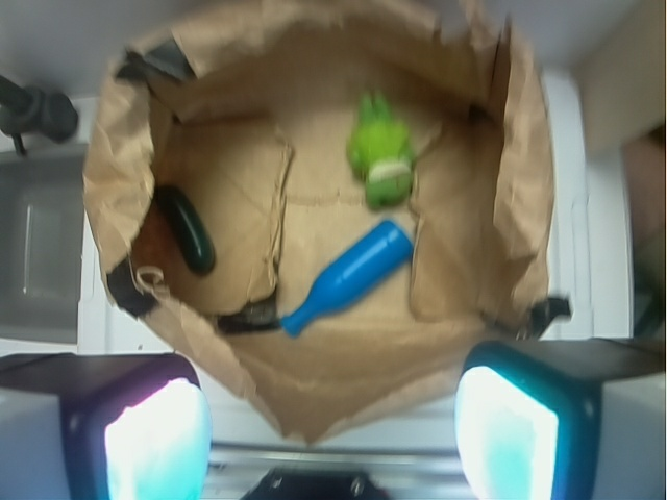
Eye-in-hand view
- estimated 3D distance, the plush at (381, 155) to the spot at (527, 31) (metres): 0.150
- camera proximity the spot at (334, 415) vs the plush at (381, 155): spot at (334, 415)
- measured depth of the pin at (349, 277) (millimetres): 247
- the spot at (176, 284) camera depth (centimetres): 26.9
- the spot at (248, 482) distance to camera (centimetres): 25.9
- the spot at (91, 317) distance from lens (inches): 11.3
